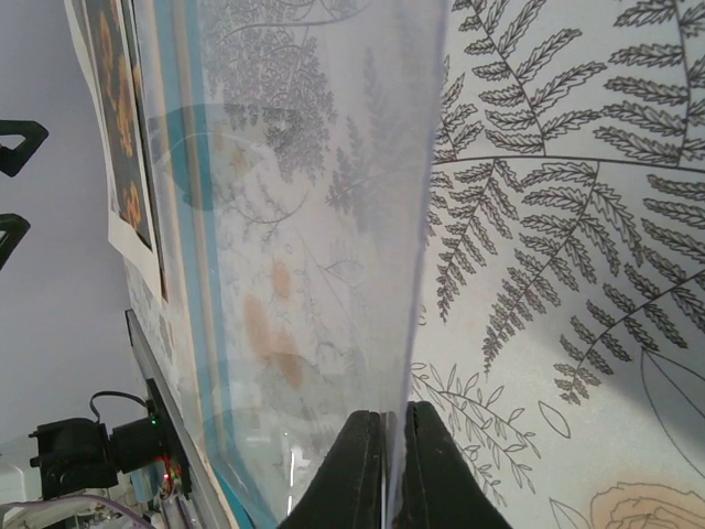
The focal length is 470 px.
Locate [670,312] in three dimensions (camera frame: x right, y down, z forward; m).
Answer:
(0.053, 0.008, 0.076)

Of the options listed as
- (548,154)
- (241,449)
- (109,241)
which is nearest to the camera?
(548,154)

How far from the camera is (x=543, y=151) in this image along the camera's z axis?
0.296 ft

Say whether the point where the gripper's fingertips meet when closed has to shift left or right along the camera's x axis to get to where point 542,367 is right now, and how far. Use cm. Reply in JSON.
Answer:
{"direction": "right", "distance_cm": 3.4}

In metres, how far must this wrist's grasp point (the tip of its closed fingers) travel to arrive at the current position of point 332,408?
0.105

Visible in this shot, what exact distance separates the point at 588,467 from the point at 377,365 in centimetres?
7.7

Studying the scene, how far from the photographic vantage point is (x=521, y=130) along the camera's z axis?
0.094 metres

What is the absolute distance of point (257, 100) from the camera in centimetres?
20.2

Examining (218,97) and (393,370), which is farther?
(218,97)

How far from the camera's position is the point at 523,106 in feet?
0.302

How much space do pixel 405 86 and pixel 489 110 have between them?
0.029 m

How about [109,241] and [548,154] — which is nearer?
[548,154]

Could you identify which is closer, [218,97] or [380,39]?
[380,39]

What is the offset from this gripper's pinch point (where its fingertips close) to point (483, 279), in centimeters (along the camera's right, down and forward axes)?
(2.4, -3.1, 1.6)

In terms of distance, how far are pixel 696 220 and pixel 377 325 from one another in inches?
3.91

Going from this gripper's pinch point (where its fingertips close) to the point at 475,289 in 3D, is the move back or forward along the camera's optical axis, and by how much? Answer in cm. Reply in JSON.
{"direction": "forward", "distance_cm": 1.9}

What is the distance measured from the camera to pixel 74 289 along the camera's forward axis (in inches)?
32.67

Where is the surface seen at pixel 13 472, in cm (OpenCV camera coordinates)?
(-38.2, 23.5, 54.7)

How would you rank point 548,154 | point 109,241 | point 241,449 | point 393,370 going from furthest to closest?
point 109,241
point 241,449
point 393,370
point 548,154

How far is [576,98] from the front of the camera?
83 mm

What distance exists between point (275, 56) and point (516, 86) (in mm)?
114

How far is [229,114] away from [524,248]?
0.589 ft

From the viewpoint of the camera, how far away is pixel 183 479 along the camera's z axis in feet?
1.947

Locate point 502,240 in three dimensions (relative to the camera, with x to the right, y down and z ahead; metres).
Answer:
(0.033, -0.005, 0.103)

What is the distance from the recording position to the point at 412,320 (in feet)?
0.450

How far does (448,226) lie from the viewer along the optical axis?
0.384 feet

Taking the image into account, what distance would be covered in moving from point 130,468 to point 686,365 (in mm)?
690
